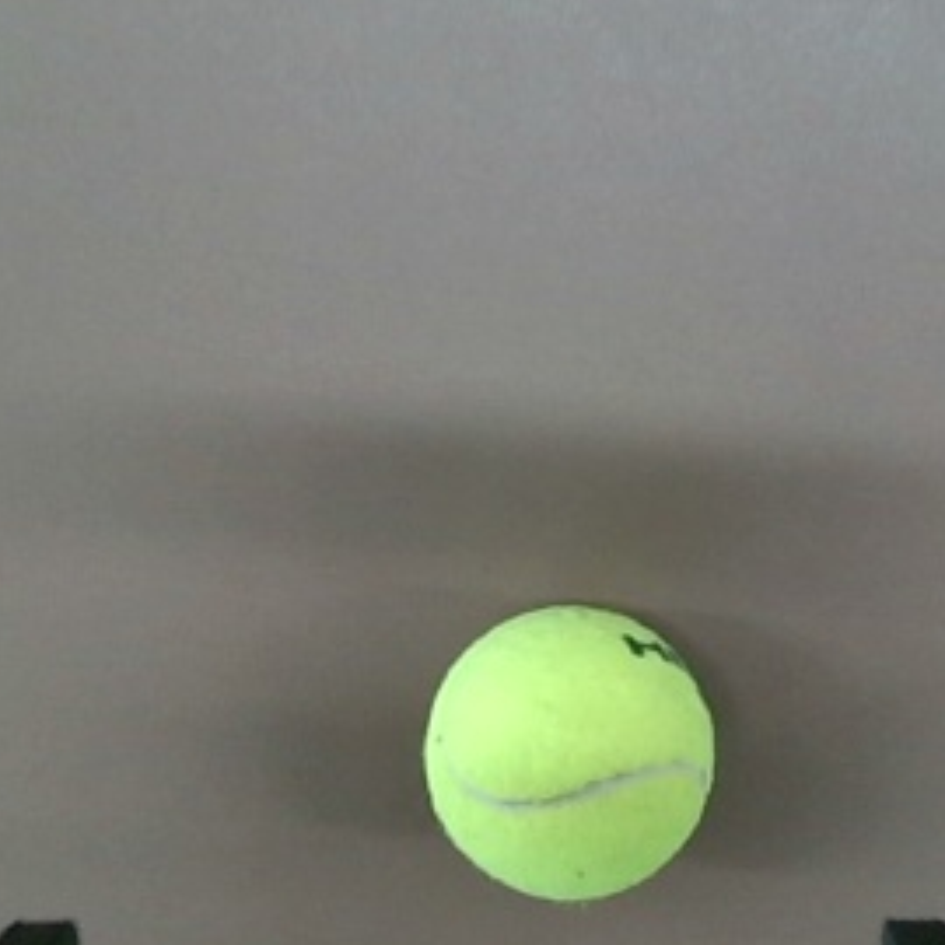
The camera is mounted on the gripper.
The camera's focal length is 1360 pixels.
Query: The tennis ball at (572, 733) width? Roughly is fine.
Result: 7 centimeters
